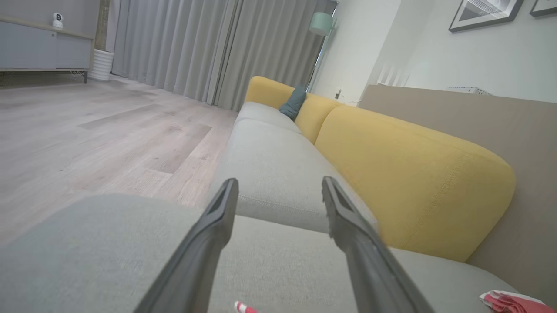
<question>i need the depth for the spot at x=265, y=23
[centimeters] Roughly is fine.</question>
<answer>Around 319 cm.</answer>
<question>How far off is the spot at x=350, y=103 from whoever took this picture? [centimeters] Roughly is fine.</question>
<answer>It's roughly 197 cm from the lens.</answer>
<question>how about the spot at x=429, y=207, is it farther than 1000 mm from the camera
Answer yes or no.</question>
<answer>no</answer>
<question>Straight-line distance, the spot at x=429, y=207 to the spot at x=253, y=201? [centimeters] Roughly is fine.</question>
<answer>roughly 53 cm</answer>
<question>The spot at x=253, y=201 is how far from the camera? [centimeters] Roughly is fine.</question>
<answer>About 59 cm.</answer>
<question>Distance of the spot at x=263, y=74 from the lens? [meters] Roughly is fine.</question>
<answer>Roughly 3.45 m from the viewpoint.</answer>
